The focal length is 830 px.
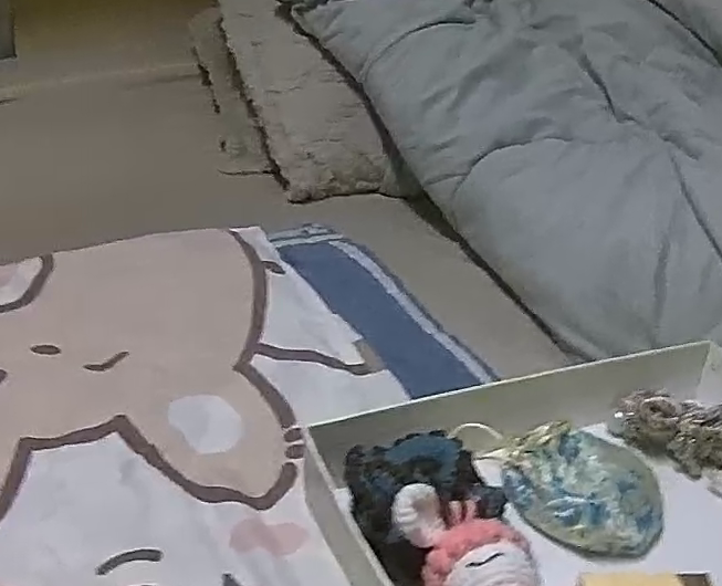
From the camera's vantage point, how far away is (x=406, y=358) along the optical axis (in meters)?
0.573

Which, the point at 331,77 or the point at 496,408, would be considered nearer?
the point at 496,408

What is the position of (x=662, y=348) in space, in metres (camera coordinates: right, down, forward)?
(0.218, 0.036, 0.570)

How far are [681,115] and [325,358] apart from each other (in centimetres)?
41.2

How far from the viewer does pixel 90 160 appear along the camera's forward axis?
0.908 metres

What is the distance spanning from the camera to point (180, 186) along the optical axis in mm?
879

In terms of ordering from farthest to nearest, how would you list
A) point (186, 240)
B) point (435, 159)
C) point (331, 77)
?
point (331, 77) > point (435, 159) > point (186, 240)

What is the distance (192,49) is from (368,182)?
513 millimetres

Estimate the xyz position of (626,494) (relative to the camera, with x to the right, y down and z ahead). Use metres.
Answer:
(0.142, 0.105, 0.417)

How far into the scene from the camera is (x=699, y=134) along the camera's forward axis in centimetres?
68.6

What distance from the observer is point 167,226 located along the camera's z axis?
79.5 cm

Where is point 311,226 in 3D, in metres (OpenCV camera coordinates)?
(-0.048, -0.065, 0.797)

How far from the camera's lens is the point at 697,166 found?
656mm

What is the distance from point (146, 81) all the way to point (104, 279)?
0.583m

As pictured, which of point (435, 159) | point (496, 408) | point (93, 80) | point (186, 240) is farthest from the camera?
point (93, 80)

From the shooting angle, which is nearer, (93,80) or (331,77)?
(331,77)

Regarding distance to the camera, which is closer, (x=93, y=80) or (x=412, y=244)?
(x=412, y=244)

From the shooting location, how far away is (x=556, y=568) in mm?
403

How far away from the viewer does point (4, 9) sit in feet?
4.024

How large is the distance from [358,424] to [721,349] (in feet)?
0.871

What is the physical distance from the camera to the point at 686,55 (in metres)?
0.822

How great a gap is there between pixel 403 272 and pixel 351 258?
0.061 meters

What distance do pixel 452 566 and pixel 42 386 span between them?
31.5 centimetres
